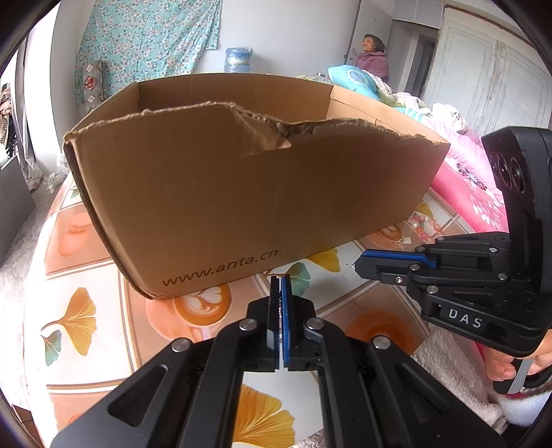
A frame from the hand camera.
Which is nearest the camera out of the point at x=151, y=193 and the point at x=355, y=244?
Going with the point at x=151, y=193.
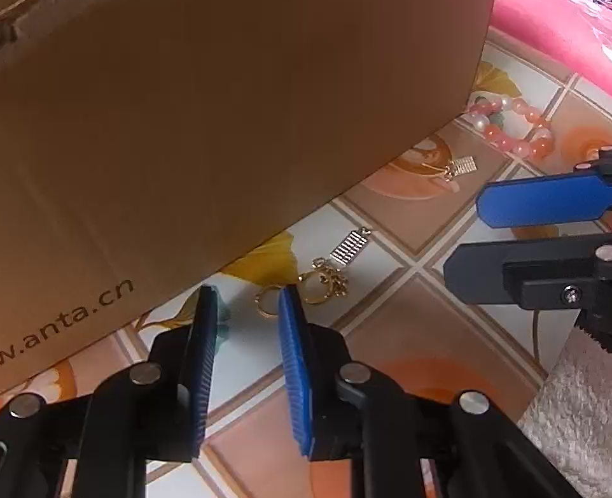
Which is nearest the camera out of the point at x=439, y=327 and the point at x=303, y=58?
Going with the point at x=303, y=58.
